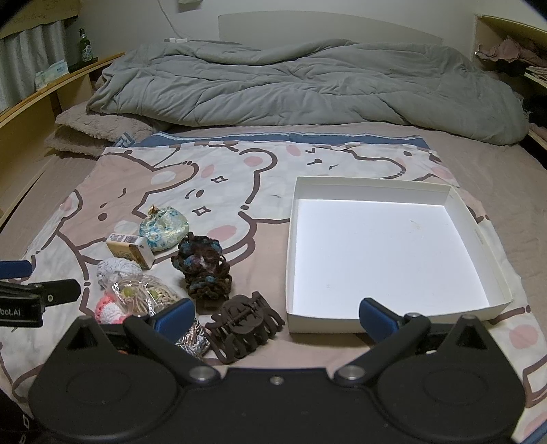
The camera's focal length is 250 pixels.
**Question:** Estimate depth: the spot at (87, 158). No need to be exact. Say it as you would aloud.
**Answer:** sixty-eight centimetres

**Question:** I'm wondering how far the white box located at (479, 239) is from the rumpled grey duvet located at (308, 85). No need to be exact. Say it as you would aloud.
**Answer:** seventy-one centimetres

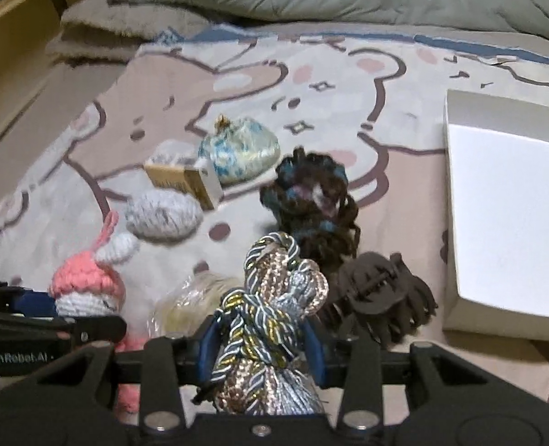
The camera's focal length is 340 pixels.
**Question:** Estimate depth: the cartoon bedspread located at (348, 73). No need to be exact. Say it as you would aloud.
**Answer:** forty-six centimetres

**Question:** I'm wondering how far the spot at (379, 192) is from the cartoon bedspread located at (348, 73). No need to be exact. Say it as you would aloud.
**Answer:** twenty-five centimetres

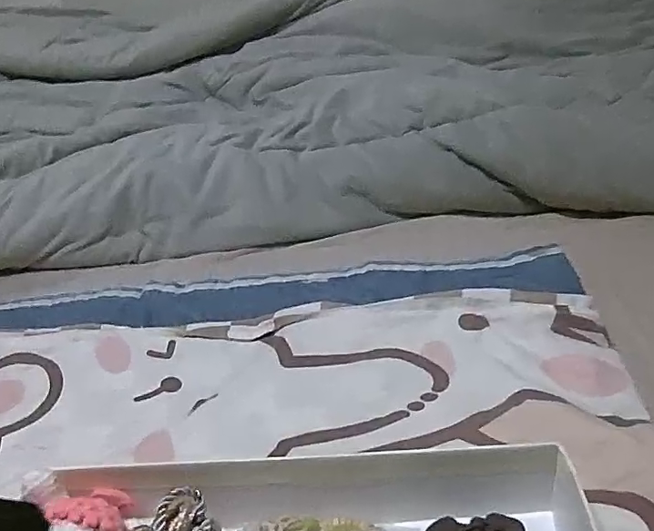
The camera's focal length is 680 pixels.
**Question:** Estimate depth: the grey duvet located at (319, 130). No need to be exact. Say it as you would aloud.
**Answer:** seventy-eight centimetres

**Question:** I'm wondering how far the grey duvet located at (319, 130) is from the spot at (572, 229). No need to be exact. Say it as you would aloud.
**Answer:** thirty-one centimetres

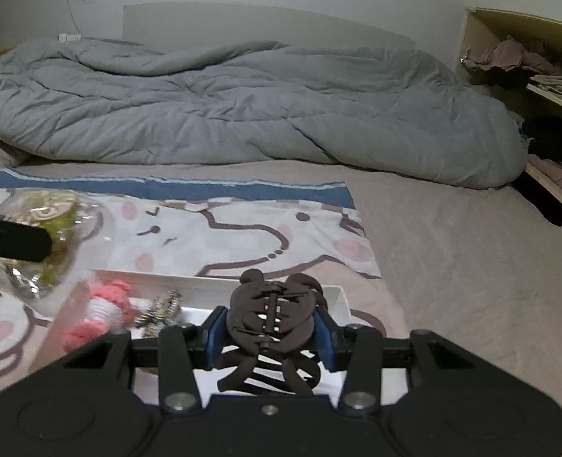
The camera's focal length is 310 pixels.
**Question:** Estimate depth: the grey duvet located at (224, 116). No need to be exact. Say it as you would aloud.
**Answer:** sixty-nine centimetres

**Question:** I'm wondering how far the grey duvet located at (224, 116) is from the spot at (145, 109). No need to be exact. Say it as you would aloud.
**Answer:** twenty-one centimetres

